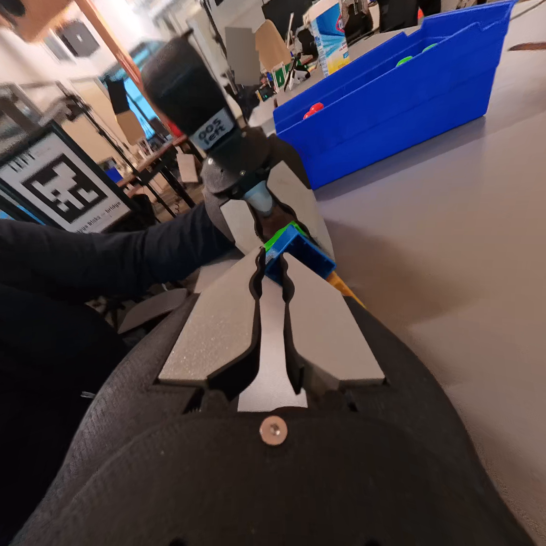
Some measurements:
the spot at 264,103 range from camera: 1.47 m.
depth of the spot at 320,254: 0.16 m.
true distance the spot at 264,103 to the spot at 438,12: 3.67 m.
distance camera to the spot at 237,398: 0.19 m.
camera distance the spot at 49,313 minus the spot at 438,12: -2.72 m.
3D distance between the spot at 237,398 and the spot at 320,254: 0.14 m.
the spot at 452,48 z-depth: 0.24 m.
